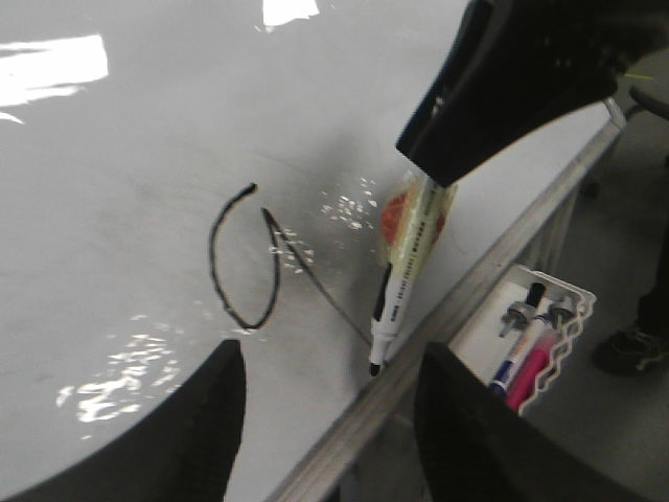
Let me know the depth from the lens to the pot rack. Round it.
I can't tell, because I don't see any pot rack.

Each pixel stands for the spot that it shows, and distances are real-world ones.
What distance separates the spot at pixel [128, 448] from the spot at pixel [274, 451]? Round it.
about 17 centimetres

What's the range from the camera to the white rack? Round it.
about 55 centimetres

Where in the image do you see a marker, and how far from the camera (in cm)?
[402, 281], 23 centimetres

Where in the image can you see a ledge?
[460, 314]

